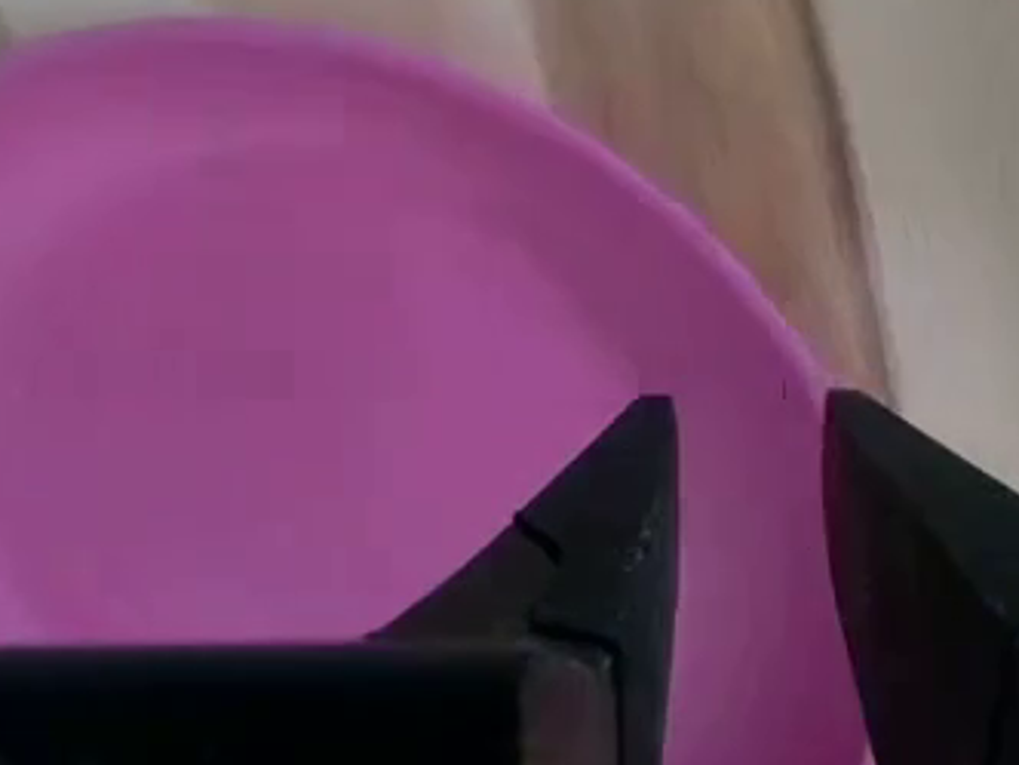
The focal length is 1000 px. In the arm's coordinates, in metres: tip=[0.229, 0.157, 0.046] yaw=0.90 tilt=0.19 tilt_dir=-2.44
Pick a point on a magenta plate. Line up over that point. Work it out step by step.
Magenta plate: pixel (244, 360)
Where the gripper would land: (785, 269)
Gap right in the image ≈ -0.091 m
Gap up in the image ≈ -0.017 m
Image right, in the arm's axes = (cos(yaw), sin(yaw)) = (cos(0.90), sin(0.90)) = (0.622, 0.783)
Image up, in the arm's axes = (-sin(yaw), cos(yaw)) = (-0.783, 0.622)
Move = gap right × image right + gap up × image up = -0.091 × (0.622, 0.783) + (-0.017) × (-0.783, 0.622) = (-0.043, -0.082) m
Target = tip + move = (0.229, 0.157) + (-0.043, -0.082) = (0.186, 0.075) m
Length of the move = √((-0.043)² + (-0.082)²) = 0.093 m
Lined up before moving (within 0.02 m)? 0.093 ≥ 0.02, so no
